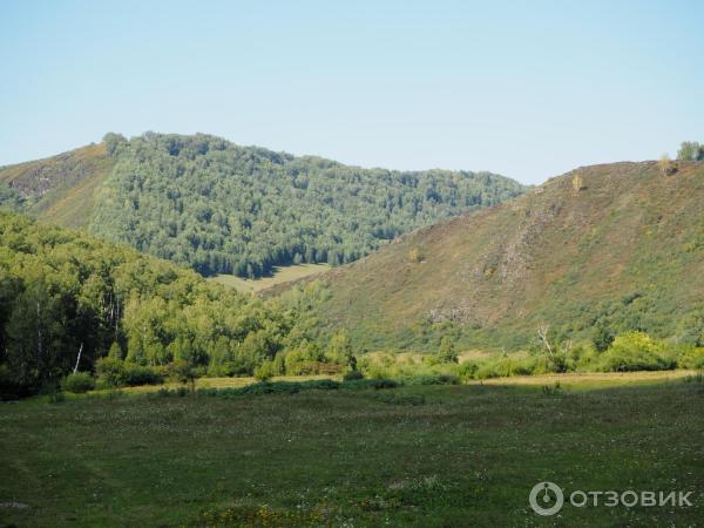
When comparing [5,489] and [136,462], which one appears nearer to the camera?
[5,489]

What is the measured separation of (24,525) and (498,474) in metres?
17.4

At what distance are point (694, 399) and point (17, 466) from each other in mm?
42824

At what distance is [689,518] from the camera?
71.6 ft

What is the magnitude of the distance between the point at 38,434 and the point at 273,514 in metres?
27.4

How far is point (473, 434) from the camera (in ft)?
137

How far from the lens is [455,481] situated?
2834cm

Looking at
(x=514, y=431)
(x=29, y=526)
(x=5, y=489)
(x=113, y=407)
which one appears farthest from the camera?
(x=113, y=407)

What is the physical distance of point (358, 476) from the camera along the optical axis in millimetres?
30406

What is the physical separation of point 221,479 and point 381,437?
1306cm

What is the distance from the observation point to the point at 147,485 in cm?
3053

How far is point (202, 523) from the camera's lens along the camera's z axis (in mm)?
23797

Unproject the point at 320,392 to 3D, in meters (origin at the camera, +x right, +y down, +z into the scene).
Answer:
(-3.02, 12.47, 71.25)

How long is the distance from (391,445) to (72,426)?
23613mm

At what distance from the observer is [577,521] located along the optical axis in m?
22.4

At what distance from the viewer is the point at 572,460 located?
31.6 m

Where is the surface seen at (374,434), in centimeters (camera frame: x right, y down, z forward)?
(135, 1008, 4334)

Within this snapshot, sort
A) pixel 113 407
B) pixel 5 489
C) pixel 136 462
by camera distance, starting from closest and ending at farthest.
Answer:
pixel 5 489
pixel 136 462
pixel 113 407

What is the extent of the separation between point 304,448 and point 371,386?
128ft

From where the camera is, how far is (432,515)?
23.9 metres

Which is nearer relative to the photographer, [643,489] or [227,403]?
[643,489]

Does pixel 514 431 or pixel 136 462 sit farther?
pixel 514 431

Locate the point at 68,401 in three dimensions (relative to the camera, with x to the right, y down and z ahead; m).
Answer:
(-26.52, 12.90, 68.69)
